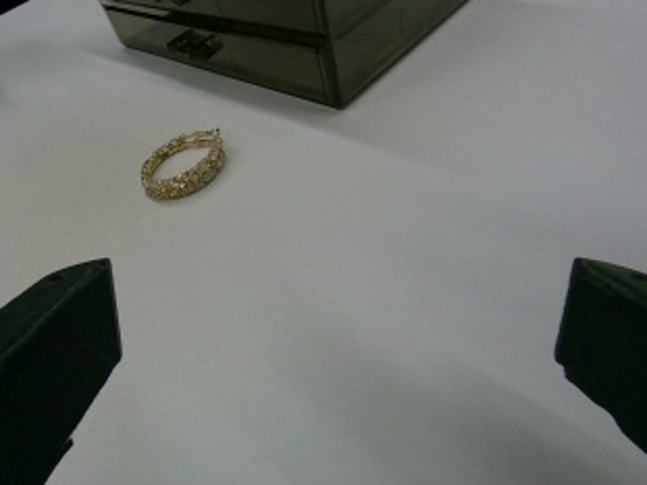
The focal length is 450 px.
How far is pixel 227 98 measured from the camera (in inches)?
10.38

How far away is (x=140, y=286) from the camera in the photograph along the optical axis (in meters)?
0.179

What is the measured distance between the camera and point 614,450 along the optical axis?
0.112 meters

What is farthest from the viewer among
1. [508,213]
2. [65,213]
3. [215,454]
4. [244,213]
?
[65,213]

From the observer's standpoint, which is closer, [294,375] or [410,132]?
[294,375]

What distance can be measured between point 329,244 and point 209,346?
58 millimetres

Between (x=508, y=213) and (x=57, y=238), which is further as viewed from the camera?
(x=57, y=238)

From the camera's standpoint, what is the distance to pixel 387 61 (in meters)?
0.243

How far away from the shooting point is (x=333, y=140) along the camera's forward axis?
0.216 meters

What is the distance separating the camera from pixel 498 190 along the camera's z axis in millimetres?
174

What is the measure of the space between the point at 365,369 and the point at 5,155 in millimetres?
279

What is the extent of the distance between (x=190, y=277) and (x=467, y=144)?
0.417 ft

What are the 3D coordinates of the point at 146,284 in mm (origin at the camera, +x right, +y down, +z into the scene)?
(-72, 17, 179)

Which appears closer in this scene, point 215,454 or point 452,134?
point 215,454

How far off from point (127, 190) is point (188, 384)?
12.0cm

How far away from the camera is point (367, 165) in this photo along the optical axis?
0.653ft

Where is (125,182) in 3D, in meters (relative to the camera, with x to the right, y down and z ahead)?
(-0.104, -0.032, 0.230)

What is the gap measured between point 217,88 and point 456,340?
0.213 m

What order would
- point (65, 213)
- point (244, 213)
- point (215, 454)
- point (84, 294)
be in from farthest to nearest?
point (65, 213)
point (244, 213)
point (215, 454)
point (84, 294)

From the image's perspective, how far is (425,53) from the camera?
0.251 meters

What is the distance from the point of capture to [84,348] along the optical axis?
2.93 inches

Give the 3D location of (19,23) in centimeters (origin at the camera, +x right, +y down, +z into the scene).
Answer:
(-34.1, -24.5, 48.2)

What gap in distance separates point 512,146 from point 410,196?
48 mm
